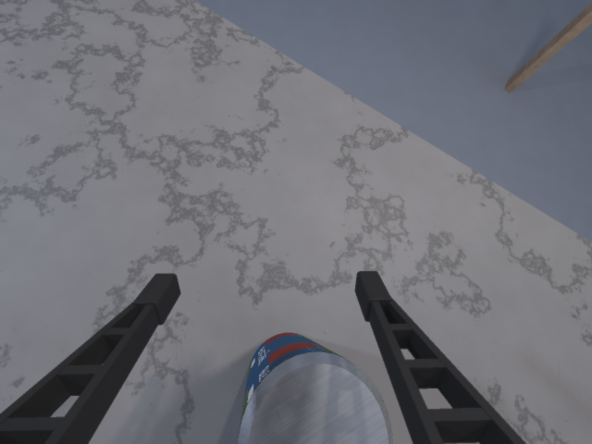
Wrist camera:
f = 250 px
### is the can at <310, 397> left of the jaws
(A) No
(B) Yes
(A)

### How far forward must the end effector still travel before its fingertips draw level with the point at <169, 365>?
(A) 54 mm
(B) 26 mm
(A)

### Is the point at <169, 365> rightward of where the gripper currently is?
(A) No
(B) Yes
(A)

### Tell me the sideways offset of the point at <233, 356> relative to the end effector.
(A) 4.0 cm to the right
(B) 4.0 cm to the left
(B)

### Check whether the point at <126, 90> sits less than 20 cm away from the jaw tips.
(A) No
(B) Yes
(A)

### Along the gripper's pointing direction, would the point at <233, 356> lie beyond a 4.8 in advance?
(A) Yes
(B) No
(B)

